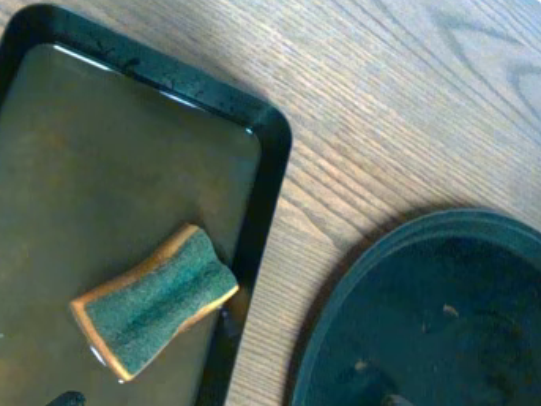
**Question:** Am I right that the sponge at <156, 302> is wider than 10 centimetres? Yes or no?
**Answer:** no

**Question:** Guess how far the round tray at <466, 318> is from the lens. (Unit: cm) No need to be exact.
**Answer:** The depth is 43 centimetres.

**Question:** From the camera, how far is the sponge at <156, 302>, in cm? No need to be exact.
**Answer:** Roughly 31 centimetres.

